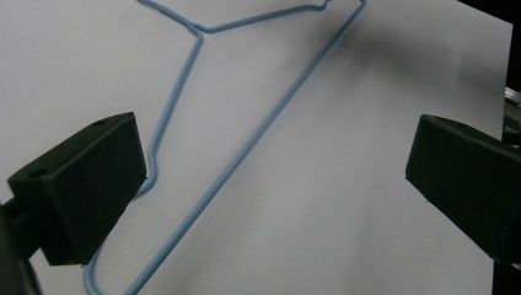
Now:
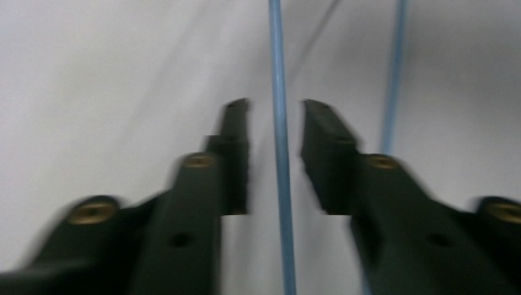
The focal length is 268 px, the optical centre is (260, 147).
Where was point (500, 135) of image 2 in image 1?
[359, 120]
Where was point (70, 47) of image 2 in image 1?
[85, 12]
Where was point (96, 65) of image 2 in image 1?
[98, 25]
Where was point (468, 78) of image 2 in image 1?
[347, 85]
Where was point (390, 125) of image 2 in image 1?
[285, 98]
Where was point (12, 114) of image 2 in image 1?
[31, 38]
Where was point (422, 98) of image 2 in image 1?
[312, 89]
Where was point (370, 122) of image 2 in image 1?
[272, 94]
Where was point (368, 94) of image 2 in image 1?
[276, 79]
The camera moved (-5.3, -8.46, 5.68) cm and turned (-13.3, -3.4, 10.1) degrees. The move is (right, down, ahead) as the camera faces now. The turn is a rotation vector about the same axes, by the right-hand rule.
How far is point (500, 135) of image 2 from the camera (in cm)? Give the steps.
Same point in image 1: (359, 120)
Lens distortion: small
Without the rotation = (359, 120) rotated by (13.3, 3.4, -10.1) degrees = (372, 33)
Parallax in x = 372 - 500 = -128 px
Pixels from centre = 372 - 260 = 112 px
Depth = (focal length * move right - pixels from centre * move ahead) / parallax = (268 * (-5.3) - 112 * 5.68) / (-128) = (-1420.4 - 636.16) / (-128) = -2056.56 / (-128) = 16.1 cm
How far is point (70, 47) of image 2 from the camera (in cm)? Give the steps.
Same point in image 1: (85, 12)
Lens distortion: small
Without the rotation = (85, 12) rotated by (13.3, 3.4, -10.1) degrees = (56, -32)
Parallax in y = -32 - 47 = -79 px
Pixels from centre = -32 - 147 = -179 px
Depth = (focal length * move down - pixels from centre * move ahead) / parallax = (268 * (-8.46) - (-179) * 5.68) / (-79) = (-2267.28 - (-1016.72)) / (-79) = -1250.56 / (-79) = 15.8 cm
